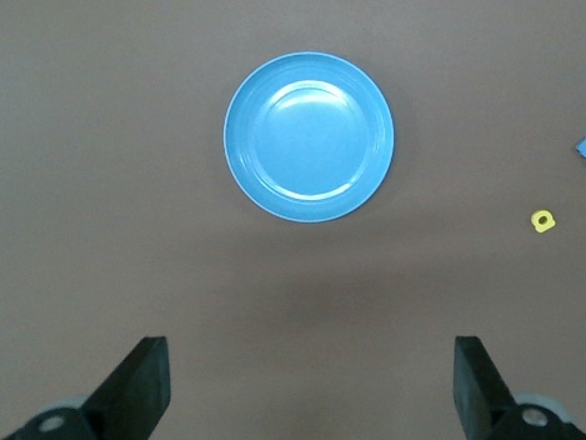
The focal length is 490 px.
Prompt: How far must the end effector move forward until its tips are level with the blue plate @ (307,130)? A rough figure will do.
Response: 42 centimeters

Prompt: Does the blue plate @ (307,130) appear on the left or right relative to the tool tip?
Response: Left

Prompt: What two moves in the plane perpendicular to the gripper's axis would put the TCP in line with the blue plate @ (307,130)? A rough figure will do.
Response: 3 centimeters left; 7 centimeters up

